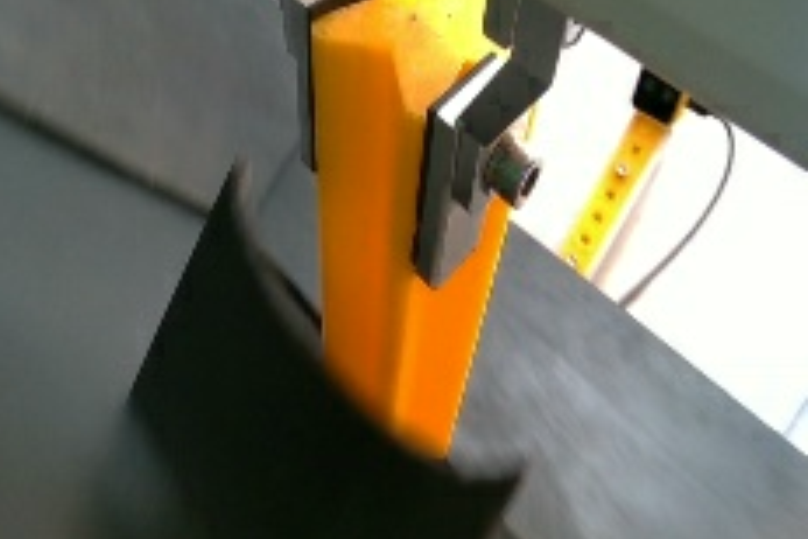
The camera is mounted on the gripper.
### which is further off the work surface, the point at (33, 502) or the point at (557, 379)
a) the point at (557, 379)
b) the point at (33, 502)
a)

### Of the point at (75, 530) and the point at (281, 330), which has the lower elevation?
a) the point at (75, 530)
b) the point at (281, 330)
a)

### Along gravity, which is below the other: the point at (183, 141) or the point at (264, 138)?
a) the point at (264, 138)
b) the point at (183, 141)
b)

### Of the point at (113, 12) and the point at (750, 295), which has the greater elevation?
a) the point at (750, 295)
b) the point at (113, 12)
a)

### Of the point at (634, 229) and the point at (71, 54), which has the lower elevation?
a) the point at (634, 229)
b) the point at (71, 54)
b)

